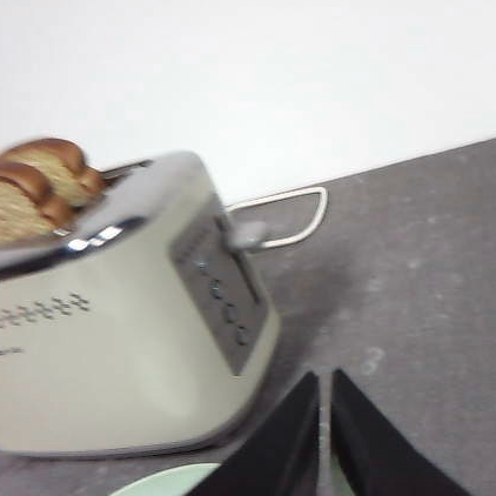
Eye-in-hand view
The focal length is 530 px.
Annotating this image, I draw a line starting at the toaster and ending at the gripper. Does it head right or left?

right

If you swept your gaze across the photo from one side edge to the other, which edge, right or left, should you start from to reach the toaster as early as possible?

left

